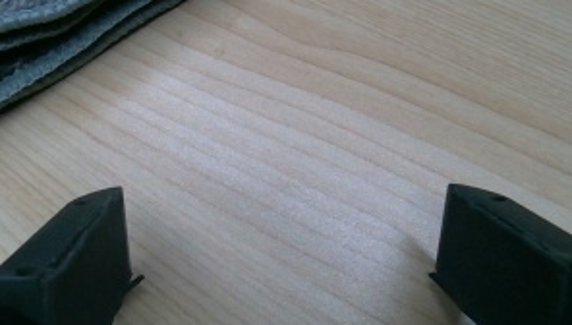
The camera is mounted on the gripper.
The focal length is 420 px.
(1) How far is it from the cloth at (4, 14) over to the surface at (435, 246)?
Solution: 14.1 centimetres.
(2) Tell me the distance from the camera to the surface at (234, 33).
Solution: 14.6 centimetres.
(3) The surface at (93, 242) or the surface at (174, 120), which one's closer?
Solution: The surface at (93, 242).
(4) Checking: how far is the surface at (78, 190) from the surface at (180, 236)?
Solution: 3.3 centimetres.
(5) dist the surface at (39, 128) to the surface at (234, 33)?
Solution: 7.1 centimetres.
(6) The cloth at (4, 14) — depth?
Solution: 12.1 centimetres.
